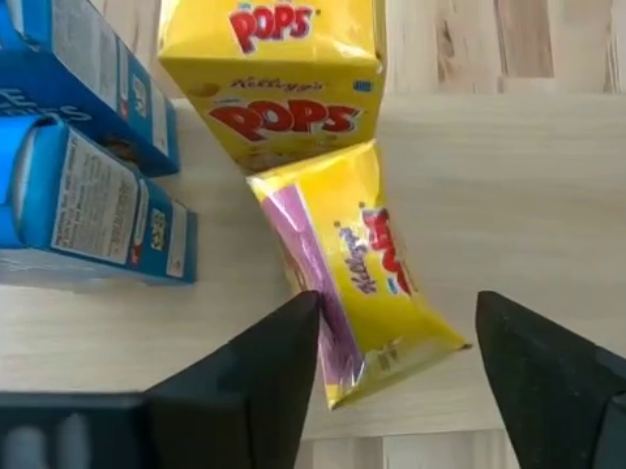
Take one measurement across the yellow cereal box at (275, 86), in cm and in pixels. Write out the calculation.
Actual size ≈ 6.8 cm
Edges: (180, 86), (382, 86)
Size in pixels = 382 - 180 = 202 px
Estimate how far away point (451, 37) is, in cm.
31.7
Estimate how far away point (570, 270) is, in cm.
24.6
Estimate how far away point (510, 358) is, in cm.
8.6
